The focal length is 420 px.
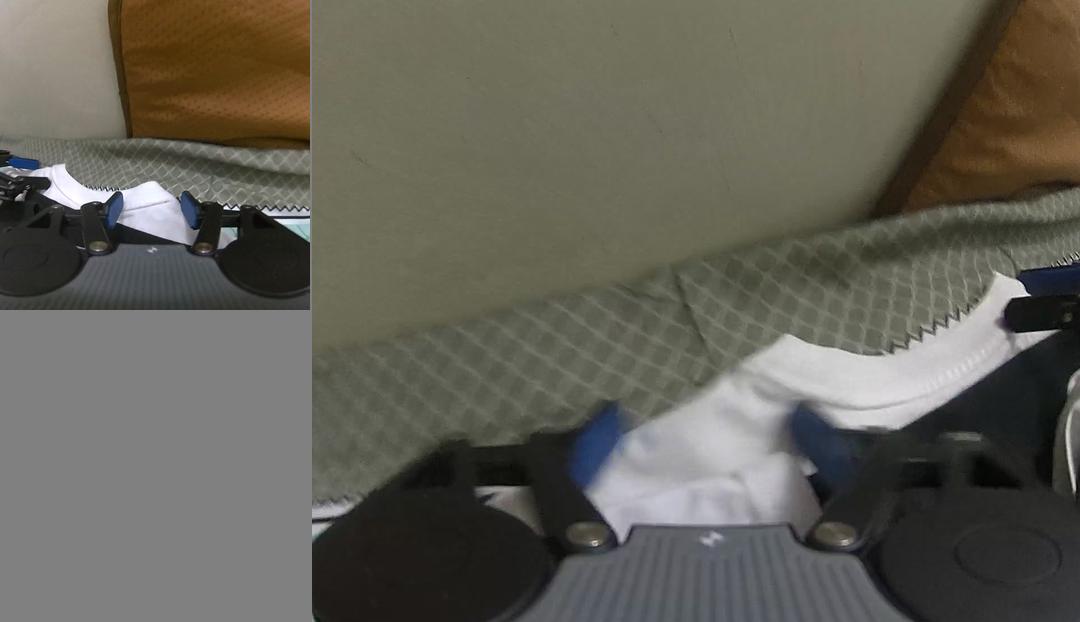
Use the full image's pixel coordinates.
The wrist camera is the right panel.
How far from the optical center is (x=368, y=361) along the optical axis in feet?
0.463

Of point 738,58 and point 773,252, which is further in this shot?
point 773,252

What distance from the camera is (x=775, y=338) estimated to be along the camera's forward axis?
176 mm

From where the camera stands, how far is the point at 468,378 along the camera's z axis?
156 mm

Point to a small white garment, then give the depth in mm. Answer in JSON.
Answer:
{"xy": [899, 376], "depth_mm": 167}

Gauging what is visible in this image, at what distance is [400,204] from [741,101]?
0.370ft

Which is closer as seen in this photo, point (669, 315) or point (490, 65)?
point (490, 65)

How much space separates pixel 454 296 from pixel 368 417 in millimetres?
74

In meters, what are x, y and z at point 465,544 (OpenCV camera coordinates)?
(-0.038, 0.038, 0.053)

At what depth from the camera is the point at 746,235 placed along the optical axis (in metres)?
0.180

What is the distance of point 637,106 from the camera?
113 mm

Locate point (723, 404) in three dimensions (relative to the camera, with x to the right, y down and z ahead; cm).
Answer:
(1.0, 3.4, 15.1)

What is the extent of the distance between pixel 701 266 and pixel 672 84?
9.0 centimetres

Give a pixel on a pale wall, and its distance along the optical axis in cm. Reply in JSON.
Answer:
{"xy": [533, 95], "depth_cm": 9.7}

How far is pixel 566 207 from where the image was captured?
0.132 metres

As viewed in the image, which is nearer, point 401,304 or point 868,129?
point 401,304

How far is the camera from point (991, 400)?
0.524ft

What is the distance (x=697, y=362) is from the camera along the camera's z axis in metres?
0.170

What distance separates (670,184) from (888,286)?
0.400 feet
